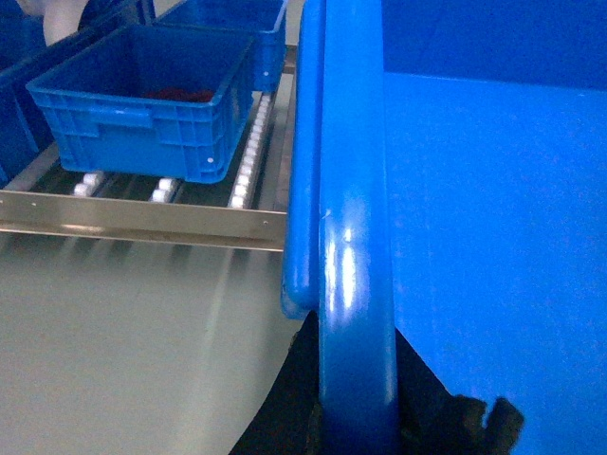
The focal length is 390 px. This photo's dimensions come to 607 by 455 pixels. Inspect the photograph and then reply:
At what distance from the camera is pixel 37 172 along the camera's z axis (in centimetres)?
71.2

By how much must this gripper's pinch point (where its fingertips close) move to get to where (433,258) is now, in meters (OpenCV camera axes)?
(0.069, -0.009, 0.145)

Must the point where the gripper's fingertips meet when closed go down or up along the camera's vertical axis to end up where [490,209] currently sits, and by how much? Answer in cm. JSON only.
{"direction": "up", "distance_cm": 4.2}

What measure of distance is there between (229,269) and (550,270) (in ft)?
2.732

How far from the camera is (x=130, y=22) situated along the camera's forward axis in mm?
1029

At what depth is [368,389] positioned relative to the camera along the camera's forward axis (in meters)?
0.071

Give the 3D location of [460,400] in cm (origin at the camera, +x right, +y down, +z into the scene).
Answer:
(2.4, 2.7, 6.2)

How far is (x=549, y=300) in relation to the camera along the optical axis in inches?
9.52

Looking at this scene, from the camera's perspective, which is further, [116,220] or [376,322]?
[116,220]

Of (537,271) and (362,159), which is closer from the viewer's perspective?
(362,159)

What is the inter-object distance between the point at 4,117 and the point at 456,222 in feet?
2.573

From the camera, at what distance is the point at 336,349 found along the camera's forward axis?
0.072 meters

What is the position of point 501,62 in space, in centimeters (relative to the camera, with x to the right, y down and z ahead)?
(14.4, -13.4, 28.9)

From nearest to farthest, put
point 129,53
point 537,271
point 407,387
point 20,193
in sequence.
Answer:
point 407,387, point 537,271, point 20,193, point 129,53

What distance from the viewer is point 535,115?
295mm

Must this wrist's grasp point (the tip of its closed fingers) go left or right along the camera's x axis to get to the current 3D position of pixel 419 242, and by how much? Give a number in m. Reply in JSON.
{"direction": "right", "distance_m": 0.062}

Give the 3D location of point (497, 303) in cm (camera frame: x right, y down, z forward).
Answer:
(11.6, 4.2, 23.8)

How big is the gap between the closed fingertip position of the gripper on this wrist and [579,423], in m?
0.198

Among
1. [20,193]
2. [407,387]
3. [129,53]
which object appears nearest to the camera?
[407,387]

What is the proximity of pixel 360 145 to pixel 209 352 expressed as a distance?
84.9 cm

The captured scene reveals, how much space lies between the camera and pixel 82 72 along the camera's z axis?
75.8 cm

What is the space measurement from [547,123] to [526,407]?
209 millimetres

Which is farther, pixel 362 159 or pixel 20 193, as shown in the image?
pixel 20 193

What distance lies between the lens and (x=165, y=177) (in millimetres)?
753

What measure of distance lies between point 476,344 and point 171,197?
63.9 cm

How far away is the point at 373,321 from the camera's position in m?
0.074

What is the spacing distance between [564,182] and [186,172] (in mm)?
626
